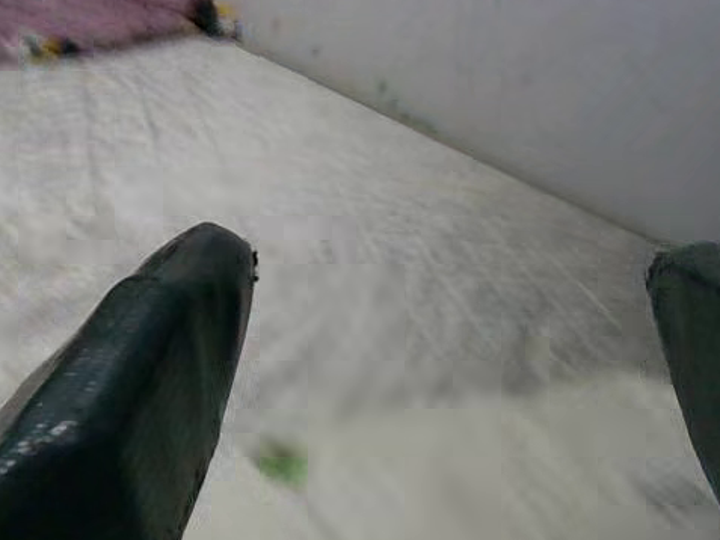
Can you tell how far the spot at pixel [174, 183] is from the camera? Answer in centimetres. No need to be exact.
Roughly 92 centimetres from the viewpoint.

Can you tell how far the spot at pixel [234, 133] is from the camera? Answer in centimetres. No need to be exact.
Roughly 112 centimetres from the viewpoint.

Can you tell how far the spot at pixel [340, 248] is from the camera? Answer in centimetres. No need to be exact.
Roughly 91 centimetres from the viewpoint.

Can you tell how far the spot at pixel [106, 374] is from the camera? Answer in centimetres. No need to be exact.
Roughly 6 centimetres from the viewpoint.

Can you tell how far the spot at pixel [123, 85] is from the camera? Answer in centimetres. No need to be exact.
Roughly 114 centimetres from the viewpoint.

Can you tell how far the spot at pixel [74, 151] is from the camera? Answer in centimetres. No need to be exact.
Roughly 91 centimetres from the viewpoint.

